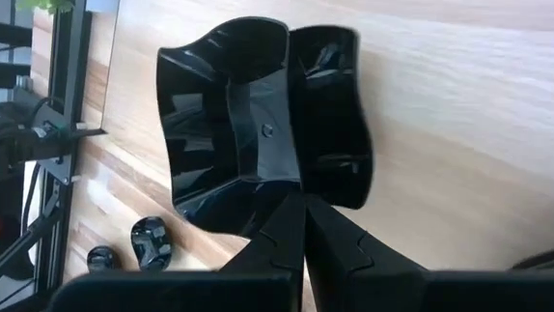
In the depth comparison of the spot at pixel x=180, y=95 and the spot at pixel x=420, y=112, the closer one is the spot at pixel x=180, y=95.
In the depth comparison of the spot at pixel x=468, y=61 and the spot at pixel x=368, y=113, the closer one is the spot at pixel x=468, y=61.
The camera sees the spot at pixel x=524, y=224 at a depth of 15 cm.
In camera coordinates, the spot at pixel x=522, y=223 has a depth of 15 cm.
